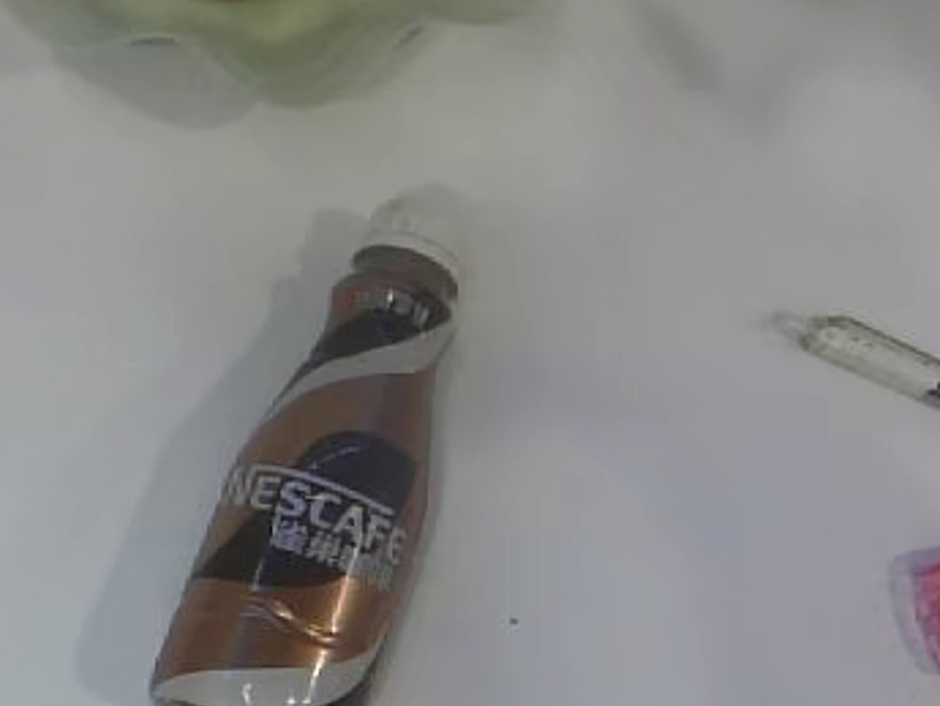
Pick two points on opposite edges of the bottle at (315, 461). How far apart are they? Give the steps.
Real span ≈ 5.0 cm
Endpoints: (254, 439), (425, 502)
Span in the image = √((425 − 254)² + (502 − 439)²) = 182 px
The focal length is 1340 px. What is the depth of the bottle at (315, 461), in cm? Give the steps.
Distance from the camera = focal length × real span / span in the image = 1340 × 5.0 / 182 = 36.8 cm
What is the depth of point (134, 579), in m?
0.40
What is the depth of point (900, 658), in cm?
42.7
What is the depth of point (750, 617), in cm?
42.3
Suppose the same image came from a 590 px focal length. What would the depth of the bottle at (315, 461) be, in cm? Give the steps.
Distance from the camera = focal length × real span / span in the image = 590 × 5.0 / 182 = 16.2 cm
